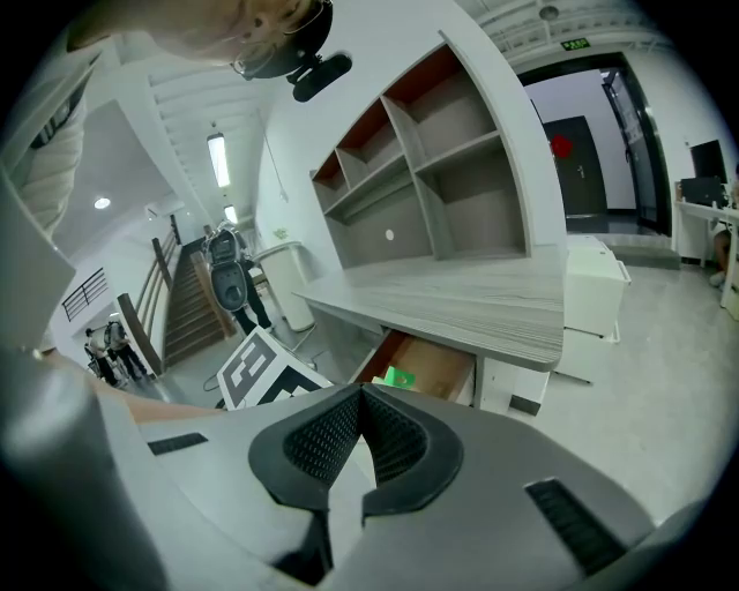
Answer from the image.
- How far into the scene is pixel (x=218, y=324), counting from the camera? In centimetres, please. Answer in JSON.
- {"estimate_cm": 209}
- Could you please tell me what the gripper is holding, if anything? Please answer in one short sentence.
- The gripper doesn't appear to be holding anything.
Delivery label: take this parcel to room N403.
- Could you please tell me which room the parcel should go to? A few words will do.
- Room N403
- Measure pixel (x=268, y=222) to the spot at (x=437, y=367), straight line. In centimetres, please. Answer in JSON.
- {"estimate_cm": 299}
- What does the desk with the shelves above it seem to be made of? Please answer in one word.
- Wood
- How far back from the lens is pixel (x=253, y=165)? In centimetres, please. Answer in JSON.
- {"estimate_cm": 198}
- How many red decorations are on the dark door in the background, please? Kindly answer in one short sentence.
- There is one red decoration on the door.
